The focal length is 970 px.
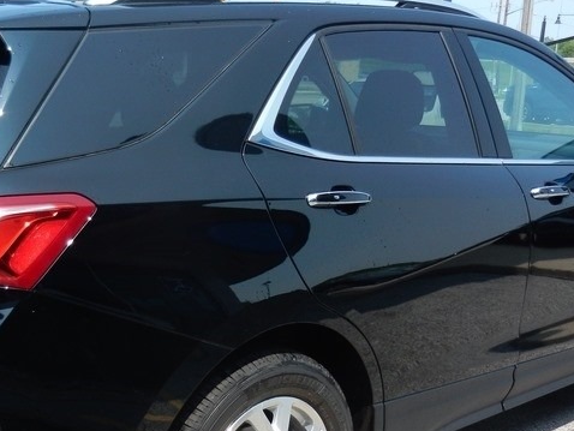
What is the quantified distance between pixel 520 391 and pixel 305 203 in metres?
1.55

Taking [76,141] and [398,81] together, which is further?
[398,81]

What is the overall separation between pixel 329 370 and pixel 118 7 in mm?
1305

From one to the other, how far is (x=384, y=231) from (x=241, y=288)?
0.66m

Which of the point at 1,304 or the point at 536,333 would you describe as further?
the point at 536,333

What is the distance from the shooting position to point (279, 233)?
276 cm

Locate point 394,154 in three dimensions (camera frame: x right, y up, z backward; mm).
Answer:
(358, 204, -3303)

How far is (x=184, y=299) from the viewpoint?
8.22ft

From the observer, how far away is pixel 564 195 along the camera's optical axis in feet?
13.1

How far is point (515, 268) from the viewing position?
3684 millimetres

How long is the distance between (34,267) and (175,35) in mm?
872

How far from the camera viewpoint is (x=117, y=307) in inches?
93.6

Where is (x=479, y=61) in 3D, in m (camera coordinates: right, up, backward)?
(0.74, 0.59, -3.84)

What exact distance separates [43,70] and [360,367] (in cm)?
137

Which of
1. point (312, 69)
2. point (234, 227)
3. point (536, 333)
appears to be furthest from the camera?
point (536, 333)

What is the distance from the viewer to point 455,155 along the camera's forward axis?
3.57 metres

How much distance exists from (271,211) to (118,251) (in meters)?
0.53

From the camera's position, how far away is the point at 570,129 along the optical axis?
4.36 metres

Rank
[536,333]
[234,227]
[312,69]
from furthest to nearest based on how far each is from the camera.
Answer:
[536,333] > [312,69] > [234,227]

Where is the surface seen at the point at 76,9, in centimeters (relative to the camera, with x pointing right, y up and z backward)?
(-58, 57, -265)

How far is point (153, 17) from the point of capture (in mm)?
2765

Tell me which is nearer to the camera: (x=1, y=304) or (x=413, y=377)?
(x=1, y=304)

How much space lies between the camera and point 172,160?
2.59 m
